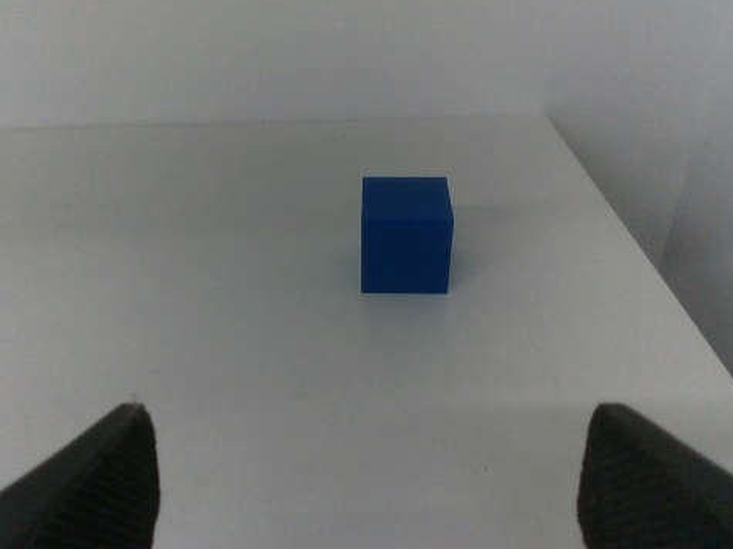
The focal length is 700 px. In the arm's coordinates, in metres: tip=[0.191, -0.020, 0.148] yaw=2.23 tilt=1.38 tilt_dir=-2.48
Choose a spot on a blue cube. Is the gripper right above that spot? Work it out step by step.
Blue cube: pixel (406, 210)
Spot straight below the gripper: below the image
Gap right in the image ≈ 0.032 m
Gap up in the image ≈ 0.252 m
Image right, in the arm's axes = (cos(yaw), sin(yaw)) = (cos(2.23), sin(2.23)) = (-0.612, 0.790)
Image up, in the arm's axes = (-sin(yaw), cos(yaw)) = (-0.790, -0.612)
Move = gap right × image right + gap up × image up = 0.032 × (-0.612, 0.790) + 0.252 × (-0.790, -0.612) = (-0.219, -0.129) m
Goal = tip + move = (0.191, -0.020) + (-0.219, -0.129) = (-0.028, -0.149) m
Distance to move = √((-0.219)² + (-0.129)²) = 0.254 m
Lined up (within 0.02 m)? 0.254 ≥ 0.02, so no
